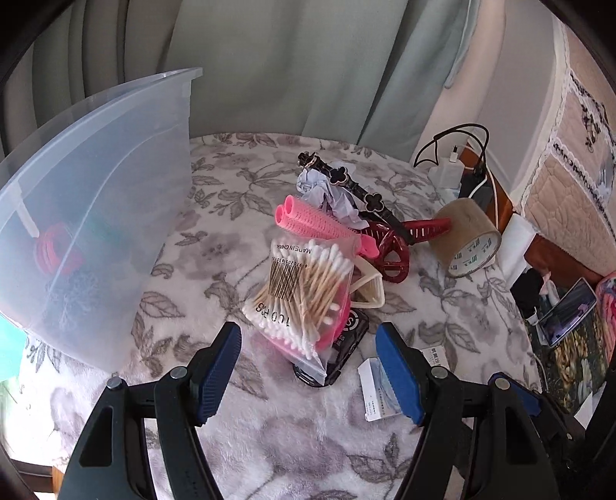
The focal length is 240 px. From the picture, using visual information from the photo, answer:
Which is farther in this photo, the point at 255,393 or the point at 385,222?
the point at 385,222

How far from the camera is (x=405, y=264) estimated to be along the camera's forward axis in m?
0.21

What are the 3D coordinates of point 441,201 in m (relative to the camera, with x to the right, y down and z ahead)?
(0.239, -0.111, 0.361)

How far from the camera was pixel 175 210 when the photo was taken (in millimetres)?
240

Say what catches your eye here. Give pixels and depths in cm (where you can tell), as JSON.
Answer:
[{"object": "container", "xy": [89, 215]}, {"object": "cotton swab bag", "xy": [304, 296], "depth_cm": 15.0}]

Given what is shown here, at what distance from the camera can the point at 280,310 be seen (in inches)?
5.97

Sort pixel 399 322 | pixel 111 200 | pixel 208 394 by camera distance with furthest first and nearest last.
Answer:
pixel 399 322 > pixel 111 200 > pixel 208 394

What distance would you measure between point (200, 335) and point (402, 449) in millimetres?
183

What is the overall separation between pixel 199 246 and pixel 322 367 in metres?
0.17

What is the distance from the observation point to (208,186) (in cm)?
28.8

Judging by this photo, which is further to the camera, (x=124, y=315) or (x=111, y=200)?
(x=124, y=315)

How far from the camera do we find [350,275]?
15.4 centimetres

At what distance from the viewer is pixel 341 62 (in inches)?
10.35

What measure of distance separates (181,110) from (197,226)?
13.1 centimetres

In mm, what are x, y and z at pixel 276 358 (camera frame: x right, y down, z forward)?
(-23, 71, 167)

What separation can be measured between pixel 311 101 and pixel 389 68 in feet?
0.49

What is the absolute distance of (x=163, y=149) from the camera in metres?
0.17

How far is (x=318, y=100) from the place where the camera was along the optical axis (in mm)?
327
